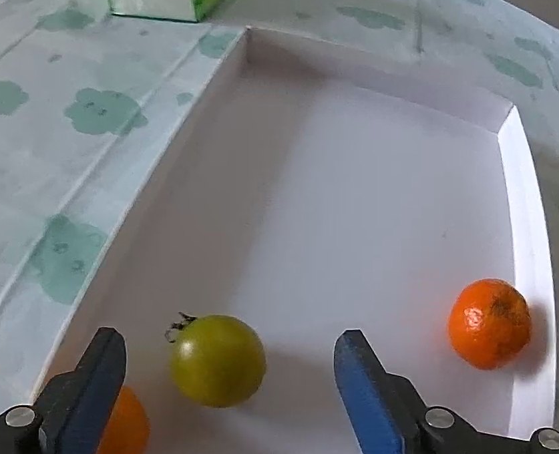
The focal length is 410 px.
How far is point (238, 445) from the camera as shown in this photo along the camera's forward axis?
149 millimetres

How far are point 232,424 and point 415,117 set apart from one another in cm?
23.0

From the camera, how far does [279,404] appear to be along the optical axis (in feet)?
0.528

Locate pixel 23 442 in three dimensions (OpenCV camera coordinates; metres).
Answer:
(-0.048, 0.042, 0.059)

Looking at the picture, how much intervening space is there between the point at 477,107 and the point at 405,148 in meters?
0.079

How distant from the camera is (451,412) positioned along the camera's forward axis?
3.07 inches

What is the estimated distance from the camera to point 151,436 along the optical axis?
146mm

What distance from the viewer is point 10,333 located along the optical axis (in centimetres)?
16.2

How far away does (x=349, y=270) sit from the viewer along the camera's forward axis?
0.200 m

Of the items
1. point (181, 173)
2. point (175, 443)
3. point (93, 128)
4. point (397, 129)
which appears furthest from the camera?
point (397, 129)

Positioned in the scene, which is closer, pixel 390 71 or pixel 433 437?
pixel 433 437

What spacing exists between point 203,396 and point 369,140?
18.5cm

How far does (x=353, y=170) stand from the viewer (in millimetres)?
238

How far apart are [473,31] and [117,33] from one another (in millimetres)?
370

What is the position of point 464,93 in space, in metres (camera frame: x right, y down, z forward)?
(0.137, -0.096, 0.268)

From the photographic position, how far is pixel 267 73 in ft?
0.931

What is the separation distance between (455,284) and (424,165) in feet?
0.269

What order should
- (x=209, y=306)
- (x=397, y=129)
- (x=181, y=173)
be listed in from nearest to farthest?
(x=209, y=306) < (x=181, y=173) < (x=397, y=129)

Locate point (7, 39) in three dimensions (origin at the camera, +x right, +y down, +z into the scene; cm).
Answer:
(-25.7, -18.5, 30.2)

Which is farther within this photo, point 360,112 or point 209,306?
point 360,112

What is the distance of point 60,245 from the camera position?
19.2cm

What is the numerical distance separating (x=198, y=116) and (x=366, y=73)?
130mm

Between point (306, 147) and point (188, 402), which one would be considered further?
point (306, 147)
